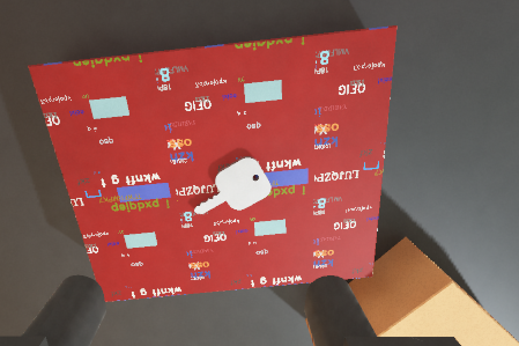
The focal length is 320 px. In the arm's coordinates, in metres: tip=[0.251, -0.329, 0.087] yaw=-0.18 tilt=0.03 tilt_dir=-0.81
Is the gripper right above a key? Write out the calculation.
Key: at (238, 185)
Where the gripper would land: (211, 182)
Error right in the picture ≈ 0.016 m
Error up in the picture ≈ 0.000 m
Picture right, in the arm's axes = (cos(yaw), sin(yaw)) = (cos(-0.18), sin(-0.18)) = (0.984, -0.179)
Picture up, in the arm's axes = (-sin(yaw), cos(yaw)) = (0.179, 0.984)
Move = error right × picture right + error up × picture up = 0.016 × (0.984, -0.179) + 0.000 × (0.179, 0.984) = (0.016, -0.003) m
New position = tip + move = (0.251, -0.329) + (0.016, -0.003) = (0.267, -0.332) m
Length of the move = √(0.016² + (-0.003)²) = 0.016 m
Lined up (within 0.02 m)? 0.016 < 0.02, so yes
